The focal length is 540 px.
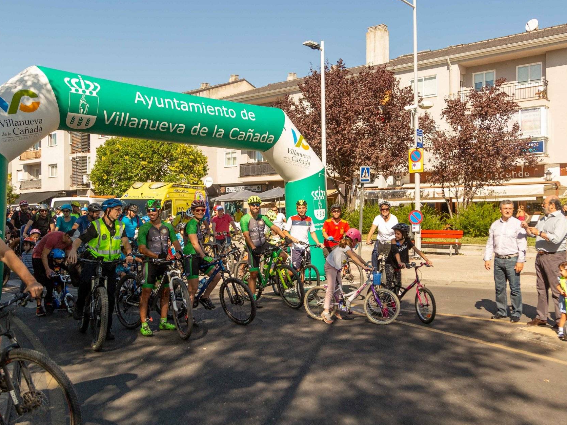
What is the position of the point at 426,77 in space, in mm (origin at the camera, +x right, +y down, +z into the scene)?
(8703, -8239, 32736)

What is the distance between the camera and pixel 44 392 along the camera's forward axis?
3712mm

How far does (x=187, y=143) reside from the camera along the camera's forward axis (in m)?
10.8

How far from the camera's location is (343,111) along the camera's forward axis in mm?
28202

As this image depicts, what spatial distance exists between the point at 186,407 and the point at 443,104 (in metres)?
30.1

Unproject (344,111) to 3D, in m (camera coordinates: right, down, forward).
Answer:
(3.21, -5.25, 28.20)

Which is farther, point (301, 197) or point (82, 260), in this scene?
point (301, 197)

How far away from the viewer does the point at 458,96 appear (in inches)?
1093

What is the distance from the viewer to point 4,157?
8834 mm

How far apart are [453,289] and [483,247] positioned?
8725mm

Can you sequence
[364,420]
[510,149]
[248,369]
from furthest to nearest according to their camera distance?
[510,149] > [248,369] > [364,420]

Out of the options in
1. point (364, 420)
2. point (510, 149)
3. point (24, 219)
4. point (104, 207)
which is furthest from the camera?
point (510, 149)

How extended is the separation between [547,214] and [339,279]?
10.3 ft

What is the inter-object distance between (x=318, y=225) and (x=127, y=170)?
111ft

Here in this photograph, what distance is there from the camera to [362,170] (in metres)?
15.2

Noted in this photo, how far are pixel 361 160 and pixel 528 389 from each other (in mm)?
23807

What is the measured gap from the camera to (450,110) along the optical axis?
1028 inches

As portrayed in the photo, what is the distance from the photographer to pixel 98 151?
4536cm

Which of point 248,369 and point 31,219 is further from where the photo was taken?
point 31,219

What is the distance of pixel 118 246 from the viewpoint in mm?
7255

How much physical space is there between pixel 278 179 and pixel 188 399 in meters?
36.3

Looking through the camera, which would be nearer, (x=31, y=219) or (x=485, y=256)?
(x=485, y=256)

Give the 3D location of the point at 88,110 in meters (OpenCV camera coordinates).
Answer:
(-3.36, -1.76, 9.60)
